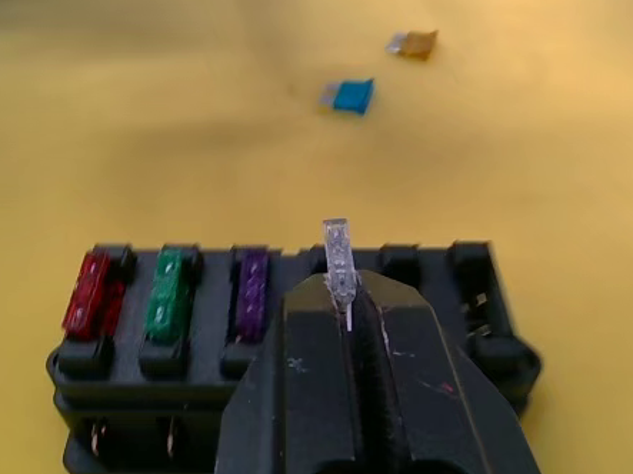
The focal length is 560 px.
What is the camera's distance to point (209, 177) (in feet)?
0.591

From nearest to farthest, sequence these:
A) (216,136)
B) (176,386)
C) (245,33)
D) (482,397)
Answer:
(482,397), (176,386), (216,136), (245,33)

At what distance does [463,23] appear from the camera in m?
0.248

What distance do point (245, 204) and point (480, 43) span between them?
0.432ft

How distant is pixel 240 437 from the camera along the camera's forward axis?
0.203 feet

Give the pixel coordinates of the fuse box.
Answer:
(210, 317)

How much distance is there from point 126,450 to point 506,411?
0.084 m

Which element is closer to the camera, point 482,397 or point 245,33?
point 482,397

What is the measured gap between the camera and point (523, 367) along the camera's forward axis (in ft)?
0.367

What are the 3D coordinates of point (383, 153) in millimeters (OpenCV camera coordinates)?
(22, -27, 188)

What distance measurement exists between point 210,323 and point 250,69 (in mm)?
138

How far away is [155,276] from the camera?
0.116m

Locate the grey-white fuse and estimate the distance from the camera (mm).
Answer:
(335, 259), 106 mm

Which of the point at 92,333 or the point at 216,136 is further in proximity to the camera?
the point at 216,136

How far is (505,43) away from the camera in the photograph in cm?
23.6

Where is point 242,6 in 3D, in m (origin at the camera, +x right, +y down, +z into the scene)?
(-0.035, -0.107, 0.261)

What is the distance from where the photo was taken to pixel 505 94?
21.1 centimetres

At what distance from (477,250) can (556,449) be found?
45 mm

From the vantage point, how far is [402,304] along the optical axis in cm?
8.0
